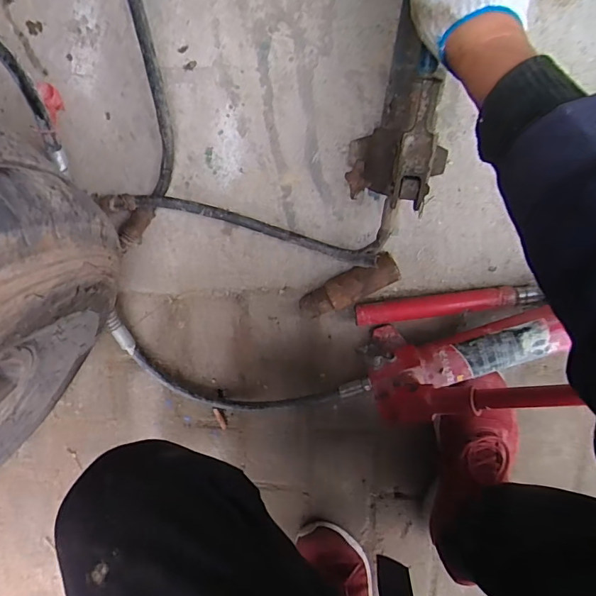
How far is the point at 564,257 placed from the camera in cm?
28.3

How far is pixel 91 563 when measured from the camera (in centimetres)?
36.0

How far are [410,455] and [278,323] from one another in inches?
10.57

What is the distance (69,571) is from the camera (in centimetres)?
37.6

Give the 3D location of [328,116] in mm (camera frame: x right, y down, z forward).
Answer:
(38, -222, 530)

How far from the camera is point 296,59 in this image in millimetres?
508

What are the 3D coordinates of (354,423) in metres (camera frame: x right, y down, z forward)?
(0.082, 0.182, 0.629)

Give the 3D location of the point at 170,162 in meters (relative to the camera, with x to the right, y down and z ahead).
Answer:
(-0.158, -0.169, 0.537)

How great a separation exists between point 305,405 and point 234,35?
483 mm

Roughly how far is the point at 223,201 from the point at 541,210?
39.1 centimetres

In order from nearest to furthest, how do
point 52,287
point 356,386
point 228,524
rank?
1. point 52,287
2. point 228,524
3. point 356,386

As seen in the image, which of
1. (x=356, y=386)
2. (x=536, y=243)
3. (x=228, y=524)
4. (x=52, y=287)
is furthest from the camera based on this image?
(x=356, y=386)

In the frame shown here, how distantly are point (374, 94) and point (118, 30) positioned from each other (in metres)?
0.309

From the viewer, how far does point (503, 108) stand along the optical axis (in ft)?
1.025

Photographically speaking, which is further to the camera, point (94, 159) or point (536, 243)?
point (94, 159)

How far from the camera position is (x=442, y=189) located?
1.835 ft

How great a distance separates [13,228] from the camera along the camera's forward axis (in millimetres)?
235

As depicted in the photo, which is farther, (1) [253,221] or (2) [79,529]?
(1) [253,221]

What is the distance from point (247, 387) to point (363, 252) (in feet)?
0.871

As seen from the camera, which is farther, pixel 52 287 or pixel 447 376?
pixel 447 376

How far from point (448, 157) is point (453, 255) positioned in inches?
5.13

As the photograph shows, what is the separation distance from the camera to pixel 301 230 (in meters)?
0.587

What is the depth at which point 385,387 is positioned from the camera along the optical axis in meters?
0.543
